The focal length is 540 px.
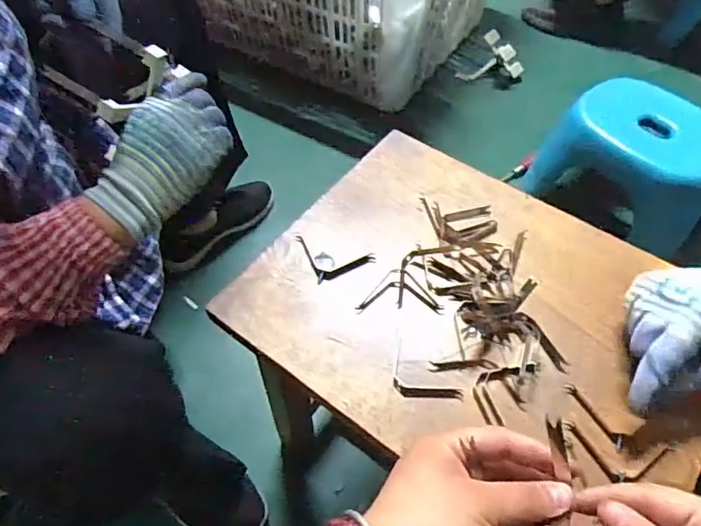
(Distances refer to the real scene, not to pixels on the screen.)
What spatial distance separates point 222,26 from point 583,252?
3.346ft

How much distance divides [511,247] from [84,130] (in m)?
0.50

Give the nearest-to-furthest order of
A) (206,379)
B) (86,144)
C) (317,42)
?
(86,144) < (206,379) < (317,42)

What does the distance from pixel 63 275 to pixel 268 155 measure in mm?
760

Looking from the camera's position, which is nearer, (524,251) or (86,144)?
(524,251)

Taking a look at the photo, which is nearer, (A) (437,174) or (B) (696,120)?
(A) (437,174)

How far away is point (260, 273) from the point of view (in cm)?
49.6

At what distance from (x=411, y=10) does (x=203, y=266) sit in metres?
0.60

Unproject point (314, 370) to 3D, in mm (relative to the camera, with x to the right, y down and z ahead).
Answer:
(-30, 89, 447)

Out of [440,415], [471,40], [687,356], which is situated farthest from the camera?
[471,40]

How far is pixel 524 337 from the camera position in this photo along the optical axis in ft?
1.51

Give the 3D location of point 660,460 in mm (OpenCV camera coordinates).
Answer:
(229, 146, 411)

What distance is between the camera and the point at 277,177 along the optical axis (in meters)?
1.17

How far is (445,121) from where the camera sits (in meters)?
1.23

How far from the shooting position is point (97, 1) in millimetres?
531

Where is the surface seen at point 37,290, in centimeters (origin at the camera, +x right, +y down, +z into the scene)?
(-23.7, 2.1, 40.3)

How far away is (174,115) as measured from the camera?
0.44 metres

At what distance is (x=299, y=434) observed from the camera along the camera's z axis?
2.556 ft

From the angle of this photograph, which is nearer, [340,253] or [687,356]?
[687,356]

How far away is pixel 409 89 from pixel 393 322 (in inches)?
32.54

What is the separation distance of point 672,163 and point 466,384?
70.4 centimetres

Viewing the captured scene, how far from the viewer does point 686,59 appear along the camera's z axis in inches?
56.05

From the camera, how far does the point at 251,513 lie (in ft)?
2.42
